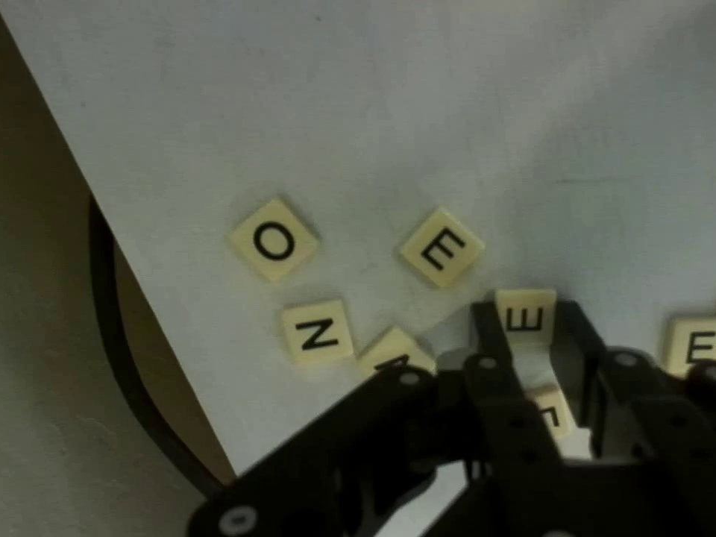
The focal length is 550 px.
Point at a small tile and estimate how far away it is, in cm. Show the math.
Pixel: (441, 248)
Edges: (417, 228), (465, 270)
Size in pixels = sqrt((465 - 417)^2 + (270 - 228)^2) = 64 px
True size: about 1.9 cm
Depth = focal length * true size / size in pixels = 550 * 1.9 / 64 = 16.3 cm
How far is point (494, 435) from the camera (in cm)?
9.3
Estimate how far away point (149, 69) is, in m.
0.143
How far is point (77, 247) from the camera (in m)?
0.179
